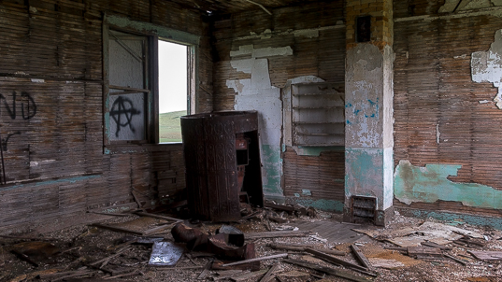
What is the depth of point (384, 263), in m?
4.234
